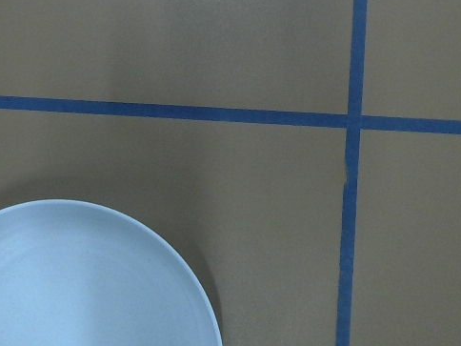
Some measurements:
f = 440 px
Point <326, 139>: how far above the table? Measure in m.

0.000 meters

